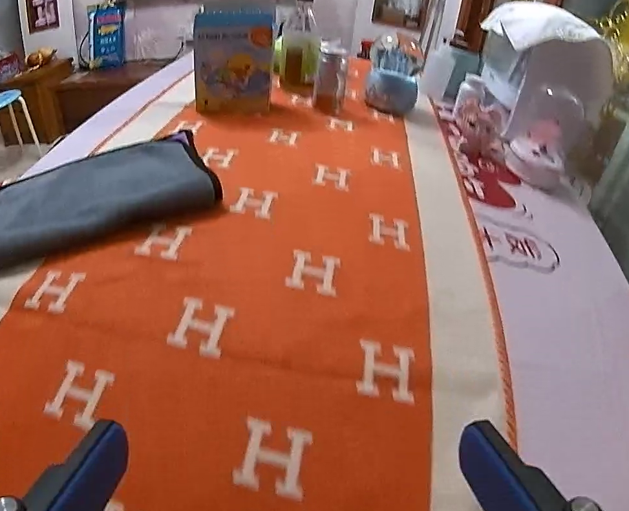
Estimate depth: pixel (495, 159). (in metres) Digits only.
0.633
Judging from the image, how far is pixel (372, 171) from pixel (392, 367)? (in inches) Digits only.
11.8
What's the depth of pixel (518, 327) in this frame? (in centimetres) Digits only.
34.4
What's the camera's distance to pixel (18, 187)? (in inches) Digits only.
16.3
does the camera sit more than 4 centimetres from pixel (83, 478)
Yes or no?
Yes
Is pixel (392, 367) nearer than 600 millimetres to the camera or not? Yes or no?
Yes
